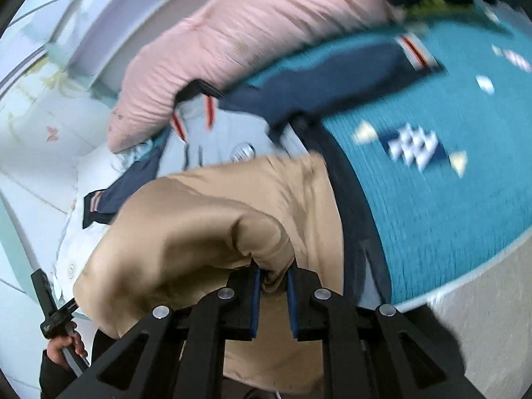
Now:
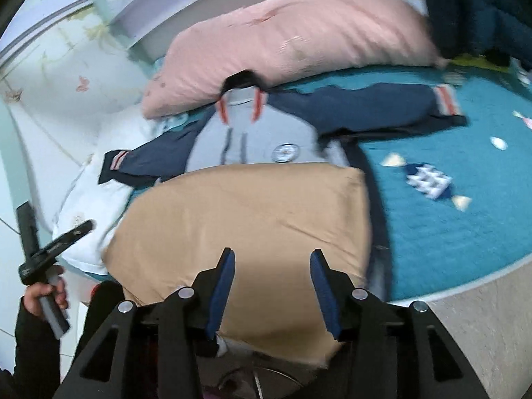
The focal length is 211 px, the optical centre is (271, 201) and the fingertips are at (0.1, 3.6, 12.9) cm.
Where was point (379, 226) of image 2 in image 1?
[361, 215]
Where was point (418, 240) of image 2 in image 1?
[412, 223]
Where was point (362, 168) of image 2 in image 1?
[328, 150]
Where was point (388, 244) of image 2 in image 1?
[377, 236]
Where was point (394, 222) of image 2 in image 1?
[379, 206]
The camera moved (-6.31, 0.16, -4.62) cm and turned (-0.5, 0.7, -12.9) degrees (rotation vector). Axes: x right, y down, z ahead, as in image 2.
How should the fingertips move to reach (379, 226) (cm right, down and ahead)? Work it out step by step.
In image 1: (361, 215)
Lens distortion: too large to triangulate
Estimated depth ≈ 27.2 cm
Right of the camera ≈ 15.5 cm
Down from the camera ≈ 3.6 cm
From the fingertips = (right, down, depth) - fingertips = (15.5, 3.6, 27.2) - (0.1, 3.6, 12.9) = (15.4, 0.0, 14.3) cm
Between the fingers? no
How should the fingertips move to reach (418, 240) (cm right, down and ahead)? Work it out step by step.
In image 1: (412, 223)
Lens distortion: too large to triangulate
Estimated depth ≈ 24.7 cm
Right of the camera ≈ 21.2 cm
Down from the camera ≈ 5.6 cm
From the fingertips = (right, down, depth) - fingertips = (21.2, 5.6, 24.7) - (0.1, 3.6, 12.9) = (21.1, 2.0, 11.8) cm
Between the fingers? no
